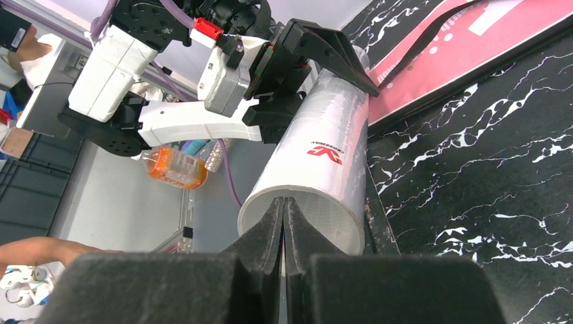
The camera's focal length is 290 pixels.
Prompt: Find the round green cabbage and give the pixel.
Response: can't see any round green cabbage

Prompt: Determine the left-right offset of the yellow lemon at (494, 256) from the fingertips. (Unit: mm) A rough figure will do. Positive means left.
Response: not found

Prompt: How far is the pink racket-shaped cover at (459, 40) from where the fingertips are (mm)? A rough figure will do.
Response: 398

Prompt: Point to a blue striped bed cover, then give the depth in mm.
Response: no blue striped bed cover in view

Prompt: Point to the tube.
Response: (328, 169)

